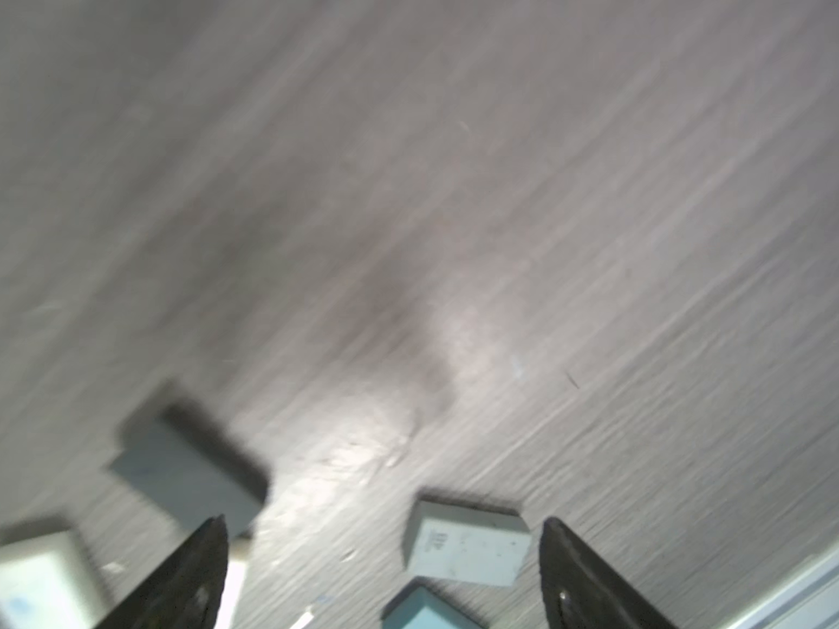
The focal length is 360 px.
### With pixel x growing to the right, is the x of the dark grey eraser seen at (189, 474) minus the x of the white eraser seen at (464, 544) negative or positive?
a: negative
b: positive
a

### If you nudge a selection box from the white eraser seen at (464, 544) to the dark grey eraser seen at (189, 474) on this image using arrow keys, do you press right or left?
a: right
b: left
b

